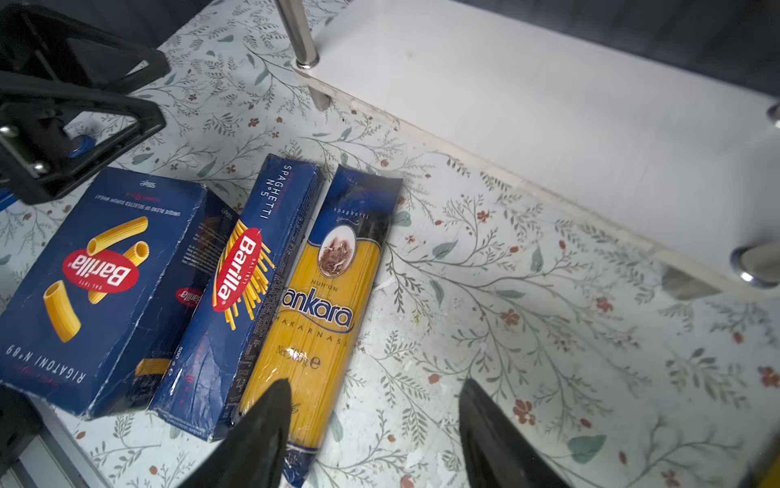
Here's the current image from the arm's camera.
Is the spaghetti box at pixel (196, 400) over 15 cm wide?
No.
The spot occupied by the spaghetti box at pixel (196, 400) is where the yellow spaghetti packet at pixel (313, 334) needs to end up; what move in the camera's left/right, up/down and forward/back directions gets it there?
Left 9.3 cm, down 4.5 cm, back 2.5 cm.
